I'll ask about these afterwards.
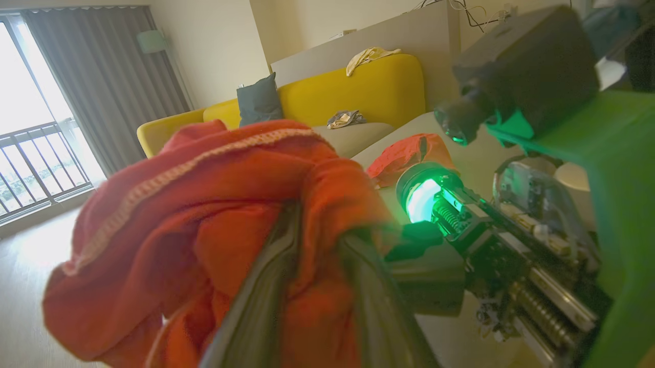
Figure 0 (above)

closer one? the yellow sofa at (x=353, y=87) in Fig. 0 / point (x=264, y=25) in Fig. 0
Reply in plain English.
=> Between the yellow sofa at (x=353, y=87) in Fig. 0 and point (x=264, y=25) in Fig. 0, the one more in the foreground is the yellow sofa at (x=353, y=87) in Fig. 0.
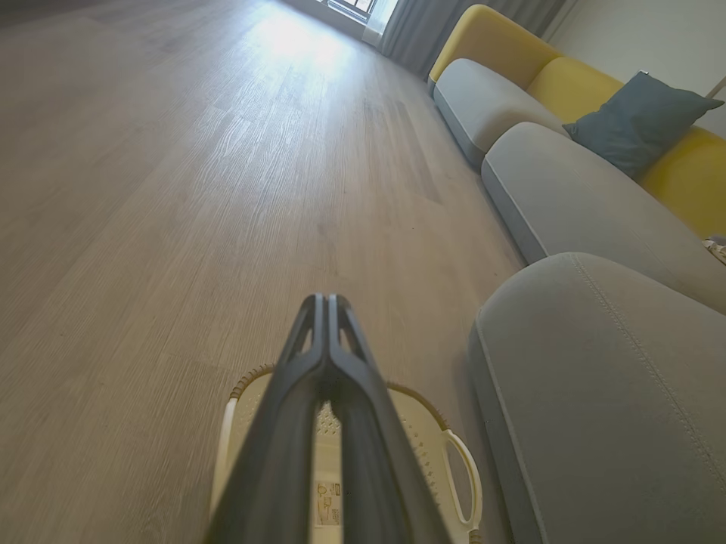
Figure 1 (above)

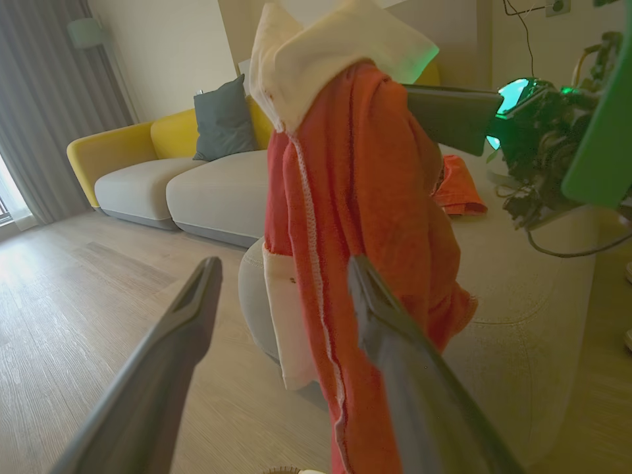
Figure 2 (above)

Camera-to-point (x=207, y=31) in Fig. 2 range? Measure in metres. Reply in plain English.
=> Point (x=207, y=31) in Fig. 2 sits 2.04 m from the camera.
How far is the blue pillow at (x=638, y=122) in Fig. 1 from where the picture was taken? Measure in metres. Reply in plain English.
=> Looking through the camera, the blue pillow at (x=638, y=122) in Fig. 1 is about 1.55 m away.
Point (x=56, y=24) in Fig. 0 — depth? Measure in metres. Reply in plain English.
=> Seen from the camera, point (x=56, y=24) in Fig. 0 lies at a depth of 2.26 m.
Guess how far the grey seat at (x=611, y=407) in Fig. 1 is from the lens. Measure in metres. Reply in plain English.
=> The camera is separated from the grey seat at (x=611, y=407) in Fig. 1 by 0.49 m.
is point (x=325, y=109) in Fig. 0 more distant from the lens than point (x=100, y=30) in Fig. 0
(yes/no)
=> no
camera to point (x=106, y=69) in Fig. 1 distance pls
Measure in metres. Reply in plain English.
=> Point (x=106, y=69) in Fig. 1 appears at a camera distance of 0.99 m.
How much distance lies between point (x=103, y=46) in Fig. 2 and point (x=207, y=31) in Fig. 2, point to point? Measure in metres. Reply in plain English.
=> In the real scene, point (x=103, y=46) in Fig. 2 and point (x=207, y=31) in Fig. 2 are separated by 1.53 m, point to point.
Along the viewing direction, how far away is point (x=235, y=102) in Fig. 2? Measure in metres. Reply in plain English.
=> Seen from the camera, point (x=235, y=102) in Fig. 2 lies at a depth of 1.71 m.
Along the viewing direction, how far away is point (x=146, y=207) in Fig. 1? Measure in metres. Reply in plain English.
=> The distance between the lens and point (x=146, y=207) in Fig. 1 is 0.71 m.
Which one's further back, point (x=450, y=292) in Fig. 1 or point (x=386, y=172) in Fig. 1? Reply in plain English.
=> Of the two, point (x=450, y=292) in Fig. 1 and point (x=386, y=172) in Fig. 1, the farther is point (x=386, y=172) in Fig. 1.
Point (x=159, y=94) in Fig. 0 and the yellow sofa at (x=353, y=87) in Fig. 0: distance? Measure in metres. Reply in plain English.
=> distance from point (x=159, y=94) in Fig. 0 to the yellow sofa at (x=353, y=87) in Fig. 0 is roughly 2.73 m
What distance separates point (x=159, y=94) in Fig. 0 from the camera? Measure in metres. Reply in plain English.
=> Point (x=159, y=94) in Fig. 0 sits 2.99 m from the camera.
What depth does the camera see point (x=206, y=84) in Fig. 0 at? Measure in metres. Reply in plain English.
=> Judging by eye, point (x=206, y=84) in Fig. 0 is 2.82 m from the camera.
